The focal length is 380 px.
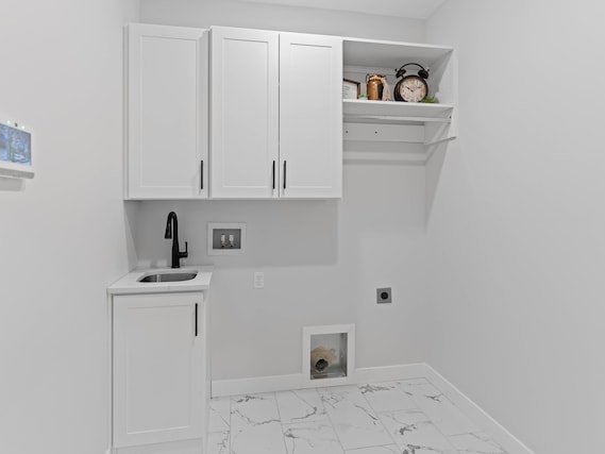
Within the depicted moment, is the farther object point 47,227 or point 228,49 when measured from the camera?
point 228,49

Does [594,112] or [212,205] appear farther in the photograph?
[212,205]

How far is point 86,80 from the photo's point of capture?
158 centimetres

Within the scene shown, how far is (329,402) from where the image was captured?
2569mm

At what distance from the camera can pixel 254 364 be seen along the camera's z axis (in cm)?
272

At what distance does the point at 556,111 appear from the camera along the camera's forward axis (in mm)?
1762

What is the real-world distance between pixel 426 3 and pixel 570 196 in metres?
1.77

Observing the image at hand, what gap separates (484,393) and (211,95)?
2412mm

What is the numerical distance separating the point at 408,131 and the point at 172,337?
2177 mm

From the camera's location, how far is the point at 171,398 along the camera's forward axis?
1928 millimetres

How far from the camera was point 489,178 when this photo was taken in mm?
2218

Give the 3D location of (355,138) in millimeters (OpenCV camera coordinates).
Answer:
(393, -651, 2807)

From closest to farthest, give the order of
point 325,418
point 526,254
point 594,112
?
1. point 594,112
2. point 526,254
3. point 325,418

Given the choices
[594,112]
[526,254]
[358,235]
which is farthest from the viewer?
[358,235]

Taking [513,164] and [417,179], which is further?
[417,179]

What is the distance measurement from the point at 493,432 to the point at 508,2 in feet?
7.81

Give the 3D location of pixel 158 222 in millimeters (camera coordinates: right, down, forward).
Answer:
(-962, -28, 2564)

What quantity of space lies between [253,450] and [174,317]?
2.80ft

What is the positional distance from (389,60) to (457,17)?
1.62 ft

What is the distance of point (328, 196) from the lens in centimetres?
241

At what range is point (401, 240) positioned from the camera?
115 inches

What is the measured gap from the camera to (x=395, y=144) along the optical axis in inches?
114

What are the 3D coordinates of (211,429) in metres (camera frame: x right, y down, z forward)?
(-0.54, 1.19, 2.26)
